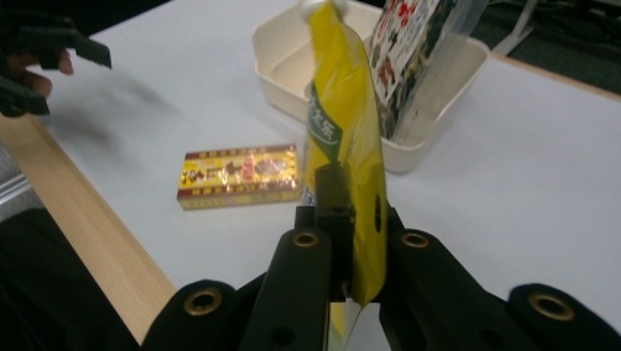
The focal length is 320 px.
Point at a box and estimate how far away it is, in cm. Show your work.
Location: (245, 176)
Opposite edges: (179, 181), (296, 172)
Size in pixels = √((296 - 179)² + (181 - 172)²) = 117 px
True size ≈ 11.9 cm
Distance from the camera = focal length · true size / size in pixels = 320 · 11.9 / 117 = 32.5 cm
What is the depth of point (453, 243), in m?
0.29
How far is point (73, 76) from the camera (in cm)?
48.0
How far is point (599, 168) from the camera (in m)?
0.33
